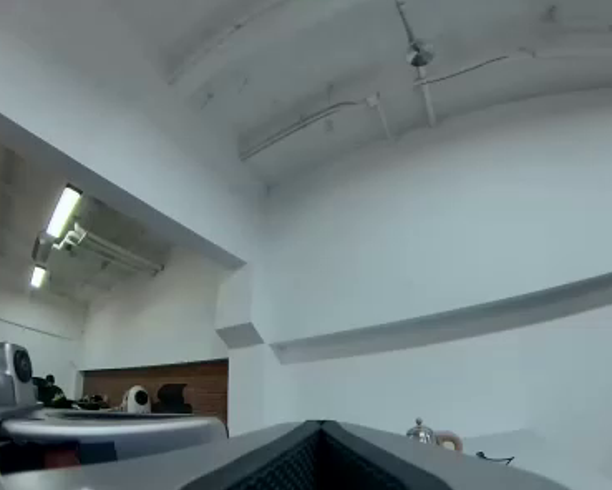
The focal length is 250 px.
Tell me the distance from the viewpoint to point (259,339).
174 centimetres
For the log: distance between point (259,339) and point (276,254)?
72 centimetres
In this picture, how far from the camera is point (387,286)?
148 centimetres
